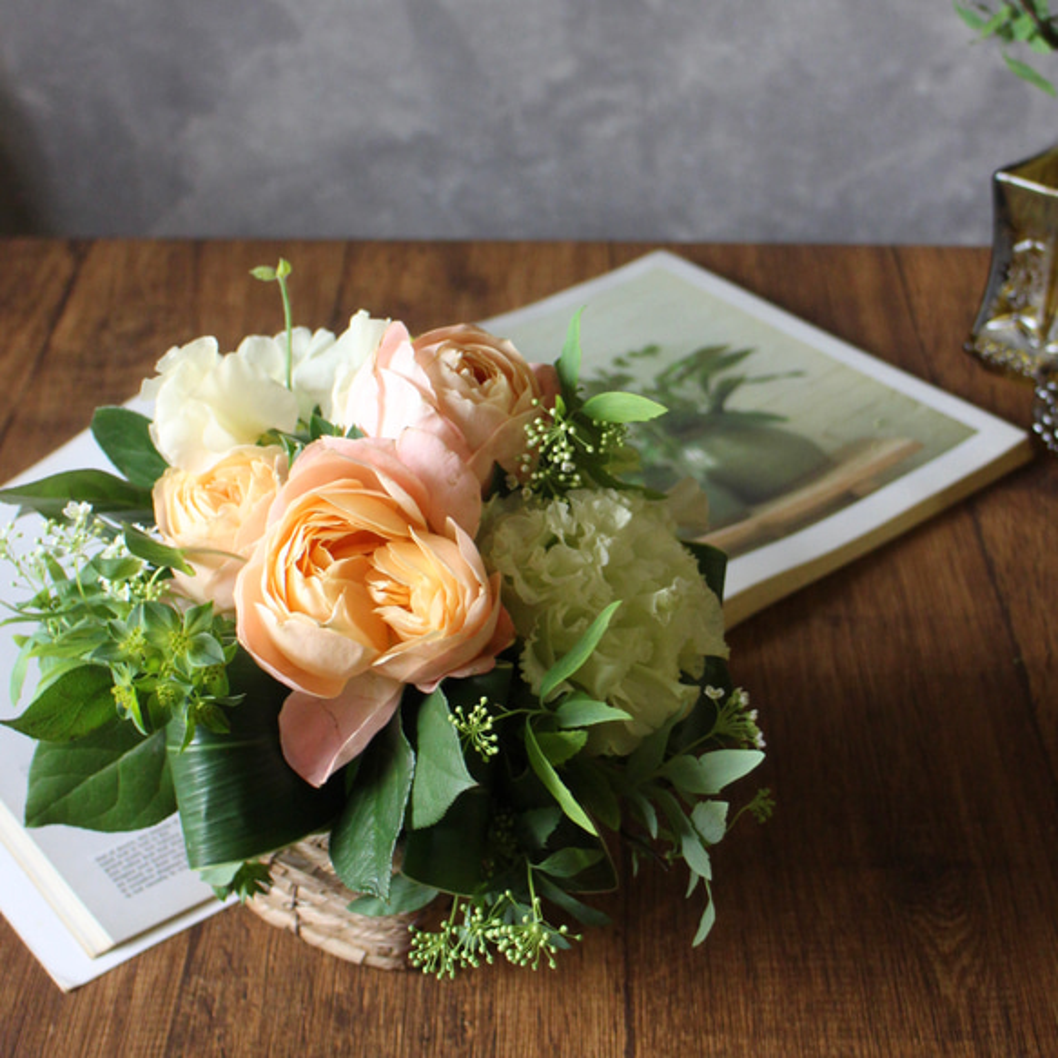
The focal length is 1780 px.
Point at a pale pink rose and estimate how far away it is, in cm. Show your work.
Position in the image: (367, 590)
Edge pixels: (309, 779), (414, 431)
Apparent size = √((414 - 309)² + (779 - 431)²) = 363 px
Physical size ≈ 11.9 cm
Distance from the camera = focal length · physical size / apparent size = 1780 · 11.9 / 363 = 58.4 cm
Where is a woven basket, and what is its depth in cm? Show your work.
Position in the image: (327, 910)
Edge pixels: (271, 866), (407, 964)
Apparent size = √((407 - 271)² + (964 - 866)²) = 168 px
Physical size ≈ 6.3 cm
Distance from the camera = focal length · physical size / apparent size = 1780 · 6.3 / 168 = 66.8 cm
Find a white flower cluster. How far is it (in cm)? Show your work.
Position in the image: (594, 577)
Edge pixels: (532, 503), (688, 708)
Apparent size = √((688 - 532)² + (708 - 503)²) = 258 px
Physical size ≈ 8.9 cm
Distance from the camera = focal length · physical size / apparent size = 1780 · 8.9 / 258 = 61.4 cm
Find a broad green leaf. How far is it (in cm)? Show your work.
Position in the image: (244, 779)
Edge pixels: (240, 652), (247, 859)
Apparent size = √((247 - 240)² + (859 - 652)²) = 207 px
Physical size ≈ 6.9 cm
Distance from the camera = focal length · physical size / apparent size = 1780 · 6.9 / 207 = 59.3 cm
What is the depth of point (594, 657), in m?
0.600
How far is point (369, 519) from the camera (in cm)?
57.7
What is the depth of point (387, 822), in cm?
59.4
